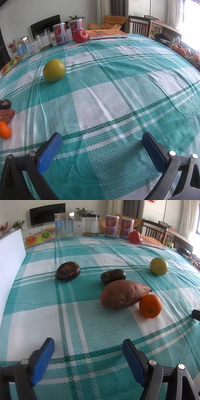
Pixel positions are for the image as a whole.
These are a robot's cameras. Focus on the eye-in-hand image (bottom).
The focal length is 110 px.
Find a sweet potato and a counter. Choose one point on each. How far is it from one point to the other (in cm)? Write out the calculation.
Sweet potato: pixel (122, 294), depth ~ 12.8 cm
Counter: pixel (71, 321), depth ~ 13.9 cm
Offset in the image plane ~ 7.2 cm
Depth offset = 13.9 - 12.8 = 1.1 cm
Straight-line distance = sqrt(offset in the image plane**2 + depth offset**2) = sqrt(7.2**2 + 1.1**2) = 7.3 cm
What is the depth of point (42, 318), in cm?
13.9
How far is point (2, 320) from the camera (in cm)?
13.2
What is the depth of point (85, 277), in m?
0.20
